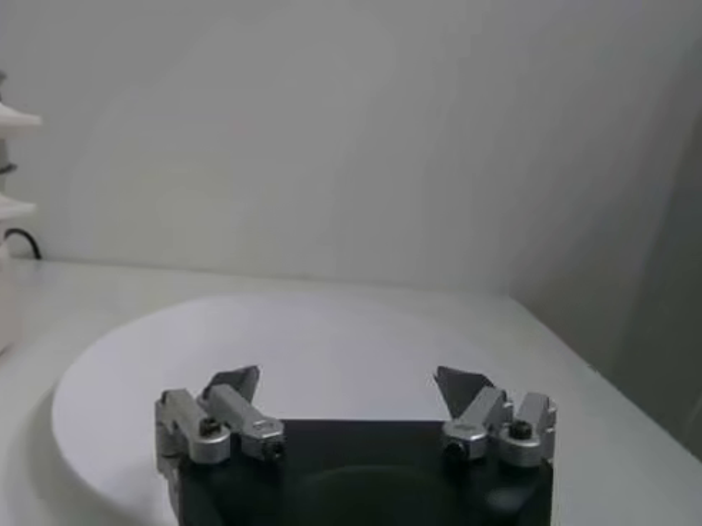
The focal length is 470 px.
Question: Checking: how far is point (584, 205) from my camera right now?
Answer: 63.3 cm

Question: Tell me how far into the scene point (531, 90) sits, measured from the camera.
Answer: 58.5 cm

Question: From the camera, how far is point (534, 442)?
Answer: 14.8 cm

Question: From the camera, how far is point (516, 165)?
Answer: 61.1 cm

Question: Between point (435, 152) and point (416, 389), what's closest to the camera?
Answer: Point (416, 389)

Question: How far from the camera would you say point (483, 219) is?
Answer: 63.0 cm

